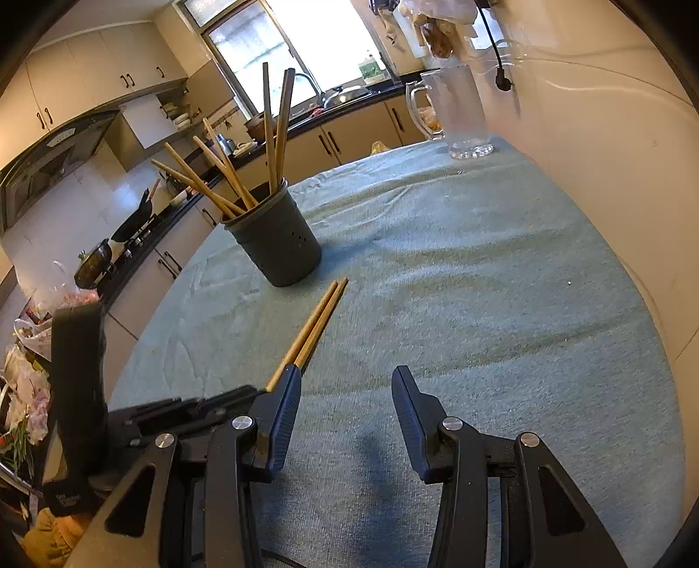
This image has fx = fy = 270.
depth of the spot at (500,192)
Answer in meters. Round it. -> 0.25 m.
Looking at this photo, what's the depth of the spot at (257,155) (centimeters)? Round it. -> 138 cm.
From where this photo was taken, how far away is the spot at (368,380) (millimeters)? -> 177 mm.
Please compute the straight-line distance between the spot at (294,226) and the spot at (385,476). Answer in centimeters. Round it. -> 24 cm.
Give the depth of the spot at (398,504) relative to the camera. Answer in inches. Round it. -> 4 in.
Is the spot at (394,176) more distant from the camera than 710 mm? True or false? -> False.
